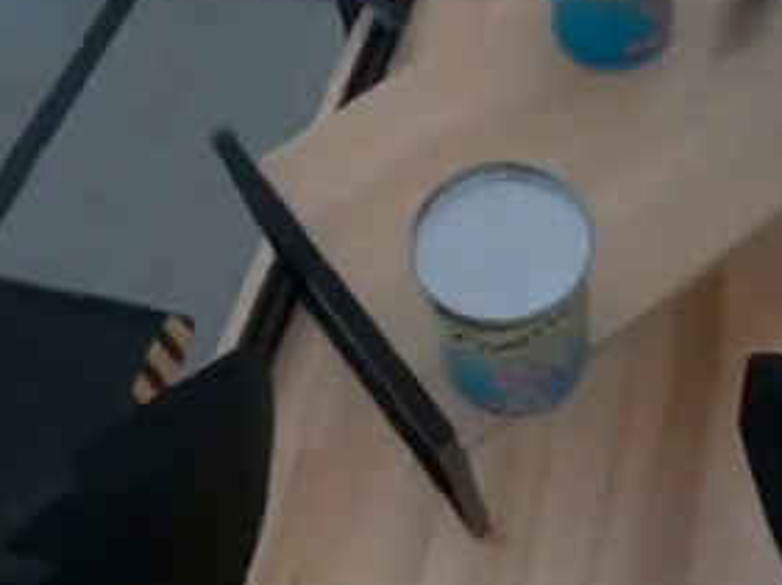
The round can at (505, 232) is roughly 2.3 inches across.
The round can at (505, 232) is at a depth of 13.0 inches.
